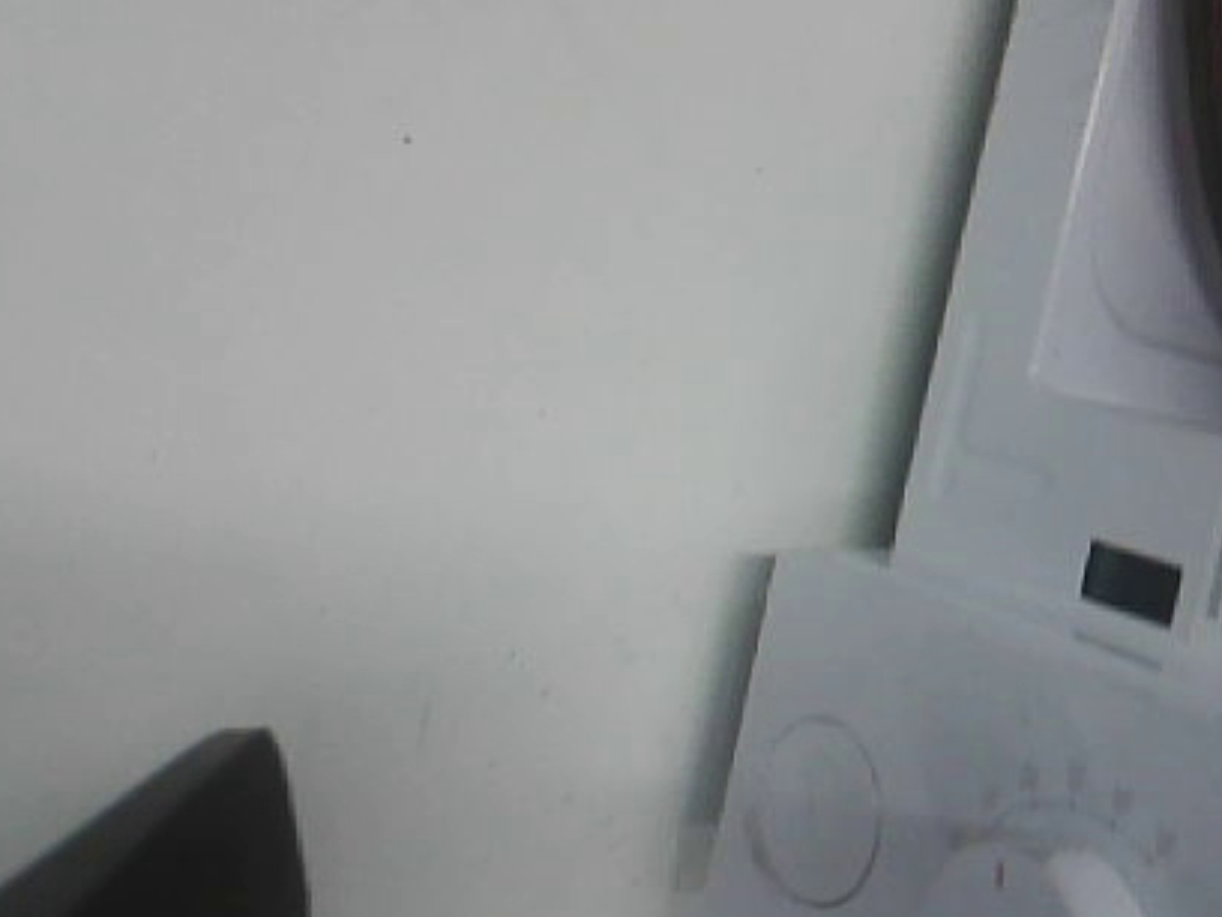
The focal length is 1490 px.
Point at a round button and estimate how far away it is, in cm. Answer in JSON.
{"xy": [819, 795], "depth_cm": 29.9}
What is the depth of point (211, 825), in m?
0.10
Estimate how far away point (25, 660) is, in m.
0.24
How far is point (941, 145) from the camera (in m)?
0.34
